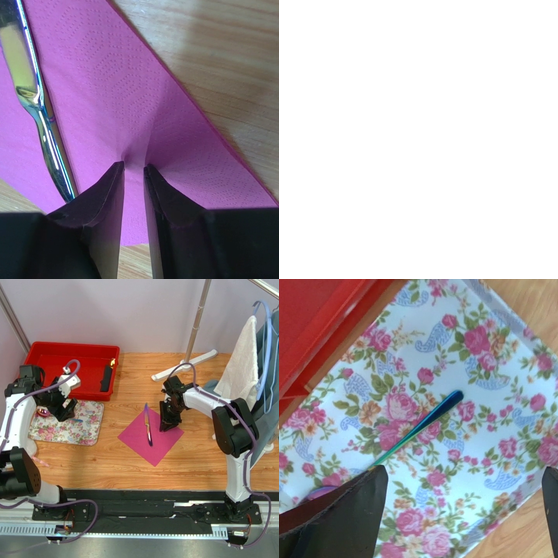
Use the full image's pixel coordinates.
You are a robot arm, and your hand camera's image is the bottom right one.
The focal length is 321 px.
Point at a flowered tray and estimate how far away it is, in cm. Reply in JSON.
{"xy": [516, 441], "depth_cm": 30.5}
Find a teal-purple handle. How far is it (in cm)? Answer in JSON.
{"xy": [419, 427], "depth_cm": 30.7}
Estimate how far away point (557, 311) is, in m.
0.286
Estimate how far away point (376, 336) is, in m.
0.295
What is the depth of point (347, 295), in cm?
22.3
